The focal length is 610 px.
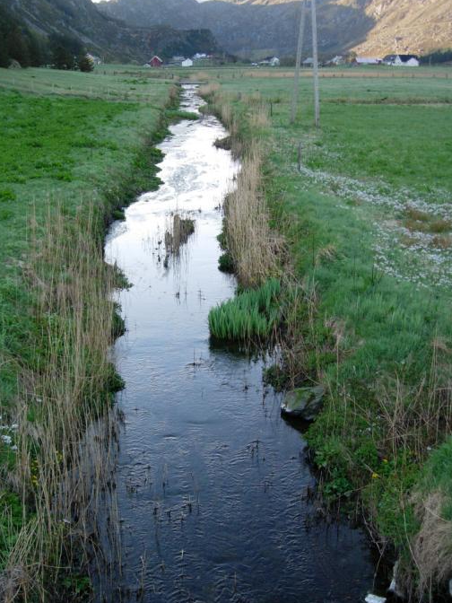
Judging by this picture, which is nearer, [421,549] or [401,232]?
[421,549]

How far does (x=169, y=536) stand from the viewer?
346 inches

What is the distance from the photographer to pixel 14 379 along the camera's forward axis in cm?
1120

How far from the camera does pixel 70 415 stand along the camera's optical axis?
35.0ft

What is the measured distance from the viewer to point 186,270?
20432 mm

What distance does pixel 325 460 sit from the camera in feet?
34.0

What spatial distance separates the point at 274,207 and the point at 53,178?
9.75 meters

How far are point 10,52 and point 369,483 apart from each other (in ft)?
256

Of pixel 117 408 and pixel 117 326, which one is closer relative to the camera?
pixel 117 408

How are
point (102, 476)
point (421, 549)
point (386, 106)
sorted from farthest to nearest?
point (386, 106)
point (102, 476)
point (421, 549)

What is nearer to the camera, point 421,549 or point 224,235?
point 421,549

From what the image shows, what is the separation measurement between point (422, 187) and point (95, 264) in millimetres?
15760

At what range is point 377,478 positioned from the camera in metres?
9.60

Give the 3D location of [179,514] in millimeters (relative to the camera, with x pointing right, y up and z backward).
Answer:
(-704, -3247, -9226)

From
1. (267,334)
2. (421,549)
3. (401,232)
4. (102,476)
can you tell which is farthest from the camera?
(401,232)

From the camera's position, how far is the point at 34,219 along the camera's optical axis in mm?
17935

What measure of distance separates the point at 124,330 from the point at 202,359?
251cm

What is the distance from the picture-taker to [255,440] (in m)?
11.3

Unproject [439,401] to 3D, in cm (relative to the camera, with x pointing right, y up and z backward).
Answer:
(370, -173, -1065)

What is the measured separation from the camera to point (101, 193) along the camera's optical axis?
25.4 m

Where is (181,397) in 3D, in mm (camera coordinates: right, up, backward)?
(-927, -2012, -12695)

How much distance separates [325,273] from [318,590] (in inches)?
378

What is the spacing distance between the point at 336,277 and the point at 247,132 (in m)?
26.7
